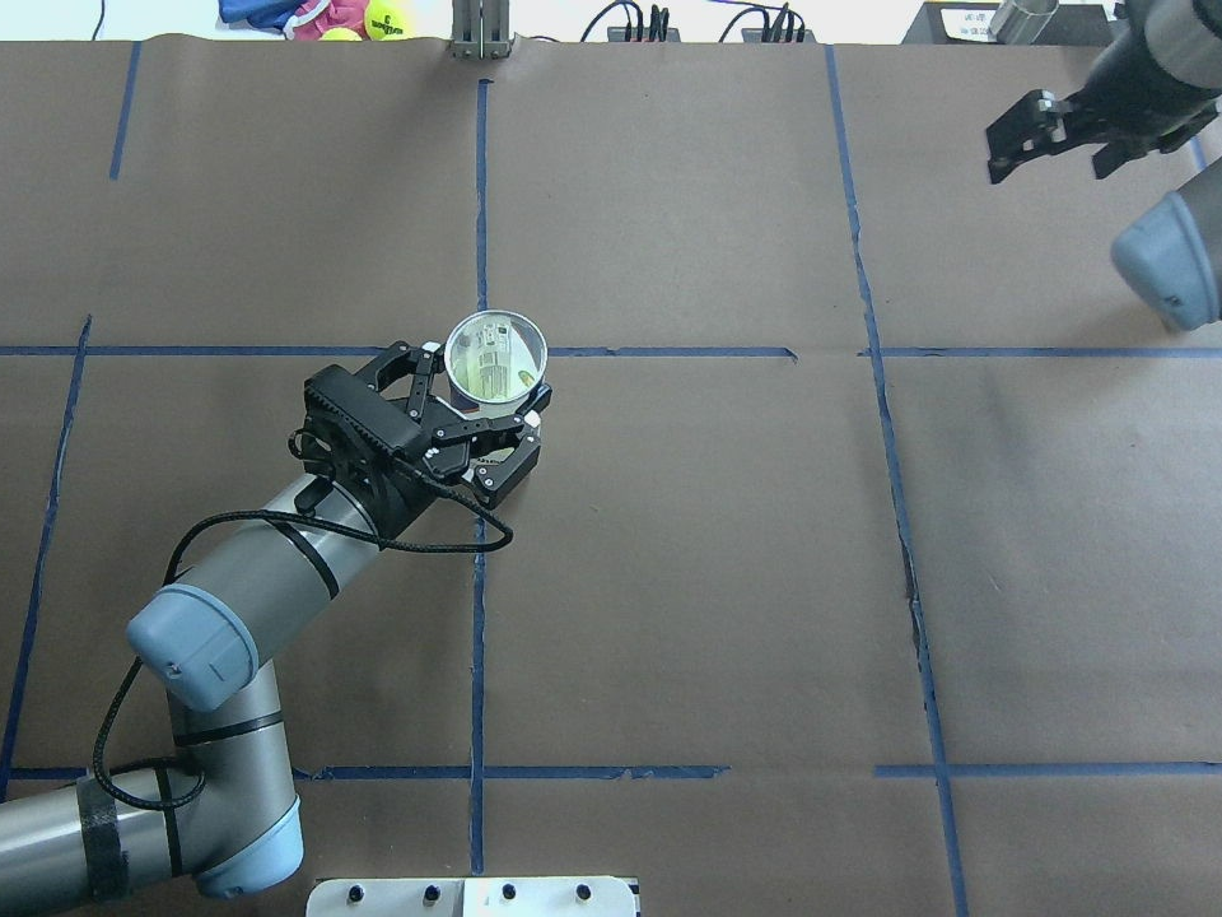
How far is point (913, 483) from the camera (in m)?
0.852
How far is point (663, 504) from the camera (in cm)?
84.0
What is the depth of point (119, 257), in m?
0.931
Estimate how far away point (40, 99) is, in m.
1.006
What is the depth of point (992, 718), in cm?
77.4
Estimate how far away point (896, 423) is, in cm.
87.0
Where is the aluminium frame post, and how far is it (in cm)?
(480, 31), 99.2 cm
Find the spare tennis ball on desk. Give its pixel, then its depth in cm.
(382, 19), 112.2 cm
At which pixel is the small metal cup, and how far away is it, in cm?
(1015, 21), 107.2 cm
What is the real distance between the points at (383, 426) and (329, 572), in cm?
10.3
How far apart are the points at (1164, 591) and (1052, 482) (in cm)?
13.3
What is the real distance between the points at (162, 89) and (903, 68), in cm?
84.6
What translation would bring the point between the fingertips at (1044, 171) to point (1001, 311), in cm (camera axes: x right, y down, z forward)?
5.6, 9.2, 16.5
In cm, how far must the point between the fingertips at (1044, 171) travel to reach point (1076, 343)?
22.9
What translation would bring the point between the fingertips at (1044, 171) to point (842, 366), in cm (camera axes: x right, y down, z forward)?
-11.8, 15.1, 13.9
